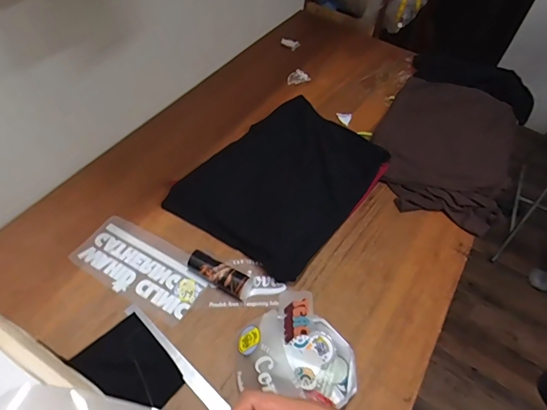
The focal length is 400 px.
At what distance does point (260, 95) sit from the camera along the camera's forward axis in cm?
116.4

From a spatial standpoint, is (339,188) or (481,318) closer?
(339,188)

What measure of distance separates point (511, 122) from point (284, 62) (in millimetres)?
750

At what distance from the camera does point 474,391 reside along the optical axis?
5.090ft

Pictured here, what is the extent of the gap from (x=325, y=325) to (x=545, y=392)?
42.7cm

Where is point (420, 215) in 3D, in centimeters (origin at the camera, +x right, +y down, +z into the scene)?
(36.9, 2.6, 101.7)

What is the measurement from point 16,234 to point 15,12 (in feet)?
1.497

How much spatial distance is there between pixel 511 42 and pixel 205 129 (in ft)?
6.317

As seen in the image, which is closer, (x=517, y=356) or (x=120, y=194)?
(x=120, y=194)

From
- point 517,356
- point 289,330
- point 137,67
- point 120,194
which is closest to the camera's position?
point 289,330

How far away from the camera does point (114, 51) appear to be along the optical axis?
102.8 centimetres

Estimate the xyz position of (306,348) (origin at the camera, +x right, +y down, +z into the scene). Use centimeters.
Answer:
(6.2, 26.6, 75.3)

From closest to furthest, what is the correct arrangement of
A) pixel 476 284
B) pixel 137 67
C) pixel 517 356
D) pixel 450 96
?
pixel 137 67 → pixel 450 96 → pixel 517 356 → pixel 476 284

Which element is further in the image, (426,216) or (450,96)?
(450,96)

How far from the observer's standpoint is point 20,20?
82.4 centimetres

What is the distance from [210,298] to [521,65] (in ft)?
7.837

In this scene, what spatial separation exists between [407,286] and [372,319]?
12.1cm

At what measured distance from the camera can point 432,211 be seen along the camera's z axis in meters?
1.022

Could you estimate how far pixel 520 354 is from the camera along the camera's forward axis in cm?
167.9

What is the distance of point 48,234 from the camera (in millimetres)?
892

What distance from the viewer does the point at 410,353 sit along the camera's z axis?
802mm

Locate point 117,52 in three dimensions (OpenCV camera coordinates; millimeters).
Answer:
(-398, -390, 1035)

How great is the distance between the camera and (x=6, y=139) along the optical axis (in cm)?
86.1
